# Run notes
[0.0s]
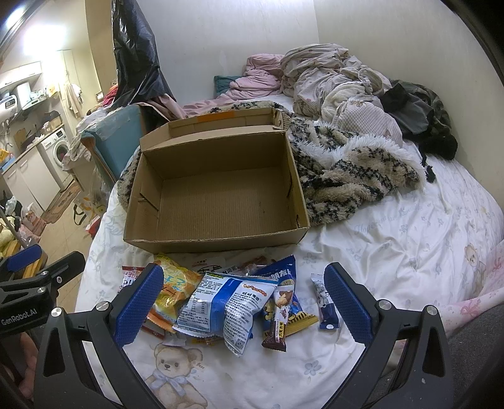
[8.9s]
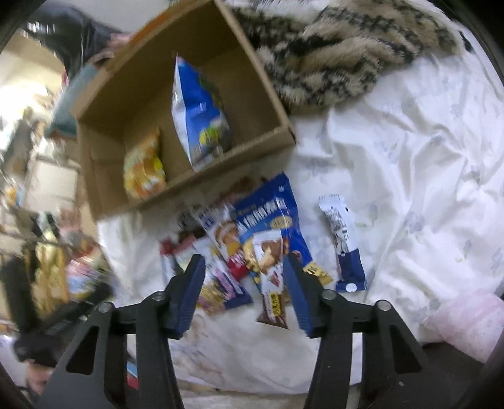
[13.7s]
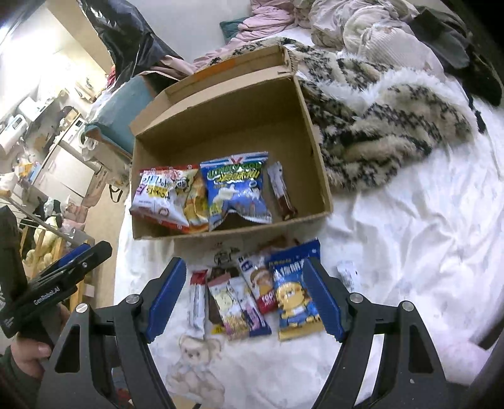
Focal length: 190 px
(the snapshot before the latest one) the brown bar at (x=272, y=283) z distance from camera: 15.0 cm
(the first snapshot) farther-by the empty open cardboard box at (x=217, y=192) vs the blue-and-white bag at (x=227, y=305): 19.4 cm
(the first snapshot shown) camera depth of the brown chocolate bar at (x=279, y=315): 20.8 cm
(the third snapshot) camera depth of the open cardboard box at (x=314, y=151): 20.5 cm
